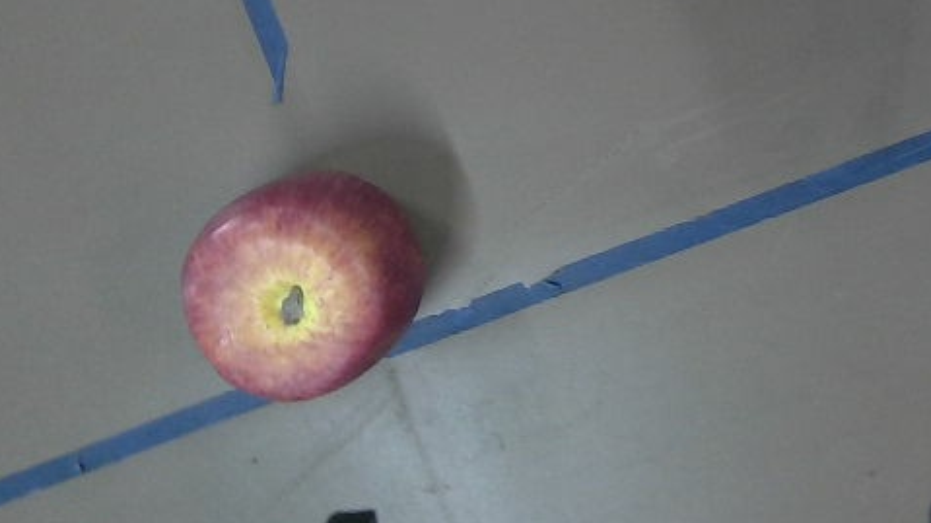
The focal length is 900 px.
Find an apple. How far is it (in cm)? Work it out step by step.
Position in the image: (302, 278)
Edges: (195, 339), (411, 231)
Span in pixels = √((411 - 195)² + (339 - 231)²) = 241 px
Physical span ≈ 7.4 cm
Distance from the camera = focal length · physical span / span in pixels = 900 · 7.4 / 241 = 27.6 cm
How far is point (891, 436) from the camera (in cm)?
33.6
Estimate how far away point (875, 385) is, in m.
0.33
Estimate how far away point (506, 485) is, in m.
0.34
